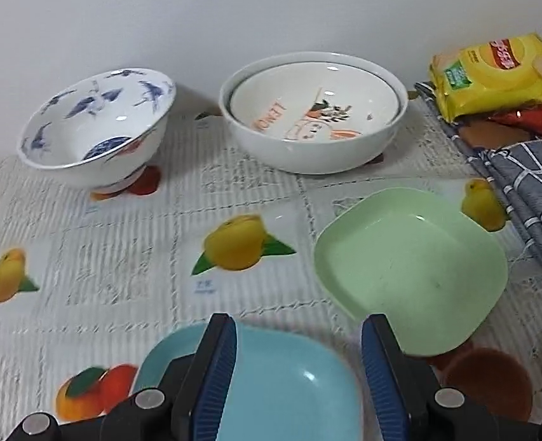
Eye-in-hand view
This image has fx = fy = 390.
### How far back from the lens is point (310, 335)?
28.5 centimeters

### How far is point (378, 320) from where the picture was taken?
11.3 centimeters

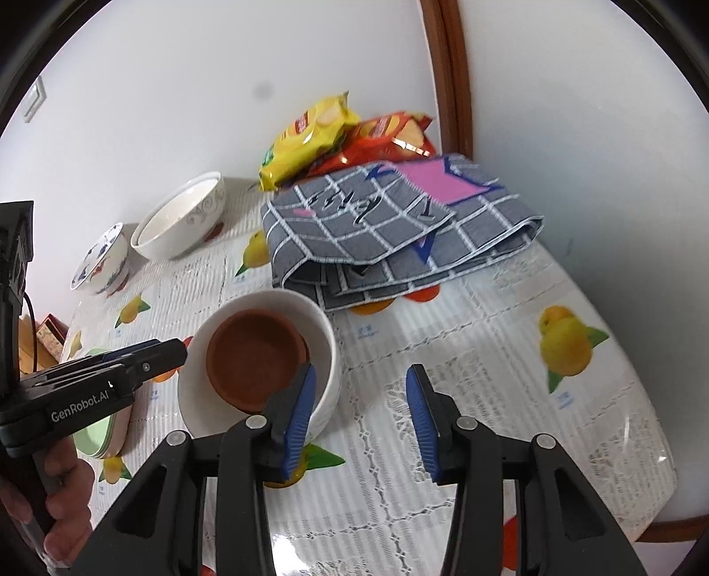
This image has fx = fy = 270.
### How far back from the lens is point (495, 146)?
40.3 centimeters

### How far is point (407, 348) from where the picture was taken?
21.2 centimeters

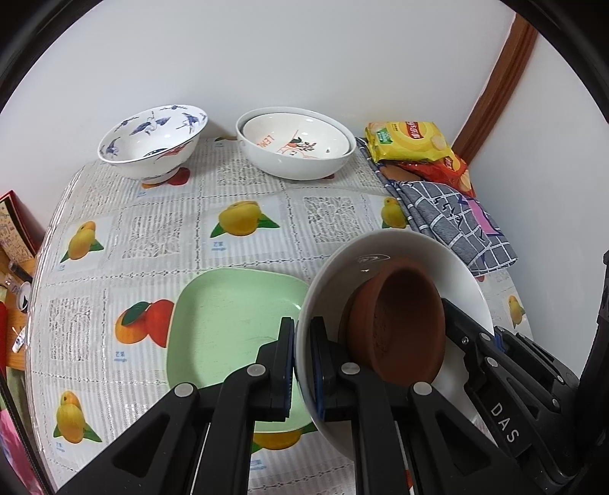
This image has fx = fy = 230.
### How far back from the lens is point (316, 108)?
40.3 centimeters

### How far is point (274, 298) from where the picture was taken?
23.0 centimeters

